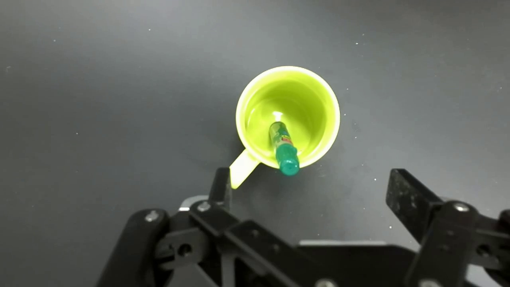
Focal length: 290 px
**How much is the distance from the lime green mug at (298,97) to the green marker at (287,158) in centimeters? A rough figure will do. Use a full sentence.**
The straight-line distance between the lime green mug at (298,97) and the green marker at (287,158) is 12 centimeters.

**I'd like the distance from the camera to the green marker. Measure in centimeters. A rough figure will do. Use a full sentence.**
The picture puts the green marker at a depth of 21 centimeters.

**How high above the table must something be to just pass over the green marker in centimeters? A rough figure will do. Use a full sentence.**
The top of the green marker is 13 centimeters above the table.

